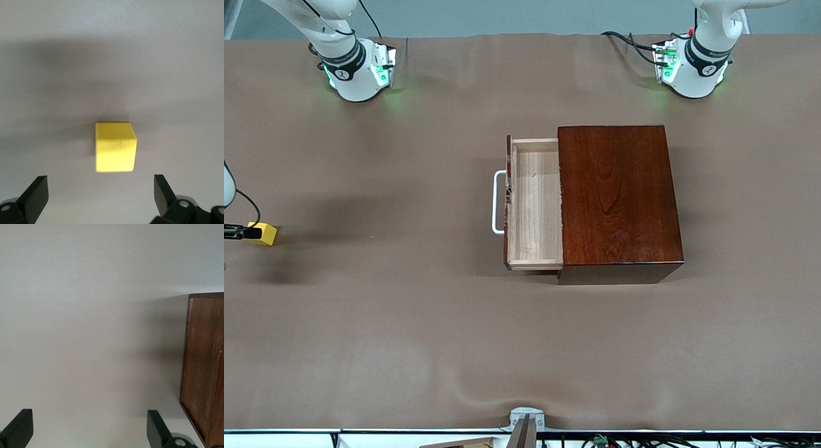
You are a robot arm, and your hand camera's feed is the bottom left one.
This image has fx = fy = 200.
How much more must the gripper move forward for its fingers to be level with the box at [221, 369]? 0.226 m in the pointing direction.
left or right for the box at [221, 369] Hmm, right.
